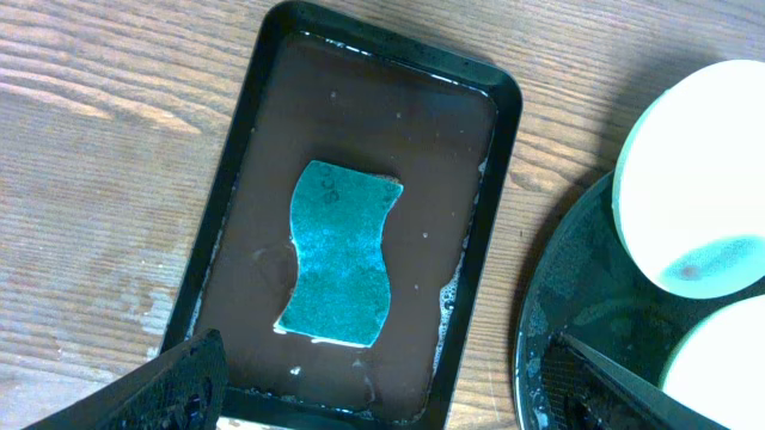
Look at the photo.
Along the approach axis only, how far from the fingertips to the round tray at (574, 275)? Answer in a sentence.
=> Moving straight along its axis, the tool tip reaches the level of the round tray after 7.3 inches.
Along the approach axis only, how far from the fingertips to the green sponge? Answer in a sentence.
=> Moving straight along its axis, the tool tip reaches the level of the green sponge after 6.6 inches.
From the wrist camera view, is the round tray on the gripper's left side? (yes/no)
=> No
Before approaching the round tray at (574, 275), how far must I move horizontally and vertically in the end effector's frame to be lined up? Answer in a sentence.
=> The sideways and vertical offset from the gripper's axis to the round tray at (574, 275) is 6.0 inches to the right and 4.2 inches down.
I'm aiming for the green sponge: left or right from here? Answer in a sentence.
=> Relative to my fingers, the green sponge is on my left.
